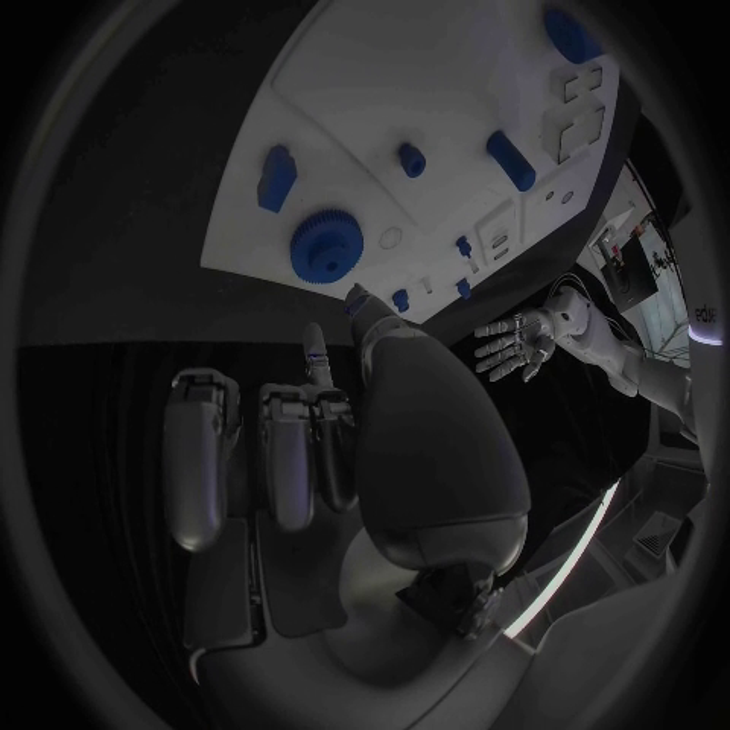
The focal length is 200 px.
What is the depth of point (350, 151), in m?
0.089
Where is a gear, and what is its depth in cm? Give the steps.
Pixel: (327, 245)
Endpoints: (326, 210), (326, 283)
Size in pixels = 283 - 210 = 73 px
True size ~ 5.3 cm
Distance from the camera = focal length * true size / size in pixels = 200 * 5.3 / 73 = 14.5 cm
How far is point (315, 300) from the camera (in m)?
0.228
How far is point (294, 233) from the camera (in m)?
0.137
